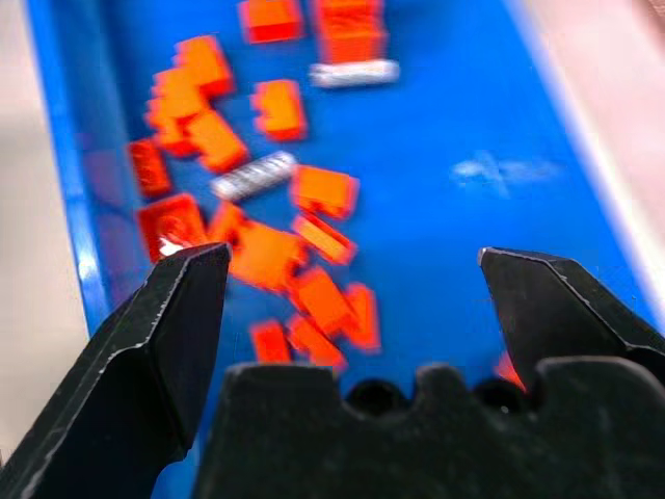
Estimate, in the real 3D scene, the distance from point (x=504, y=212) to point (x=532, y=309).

158 millimetres

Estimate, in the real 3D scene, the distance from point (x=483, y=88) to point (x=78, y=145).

216 millimetres

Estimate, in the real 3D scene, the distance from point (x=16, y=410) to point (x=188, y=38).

218 millimetres

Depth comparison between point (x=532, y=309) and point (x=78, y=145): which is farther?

point (x=78, y=145)

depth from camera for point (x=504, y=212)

225 millimetres

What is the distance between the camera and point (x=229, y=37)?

245 millimetres

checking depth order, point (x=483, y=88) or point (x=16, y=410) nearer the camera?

point (x=16, y=410)

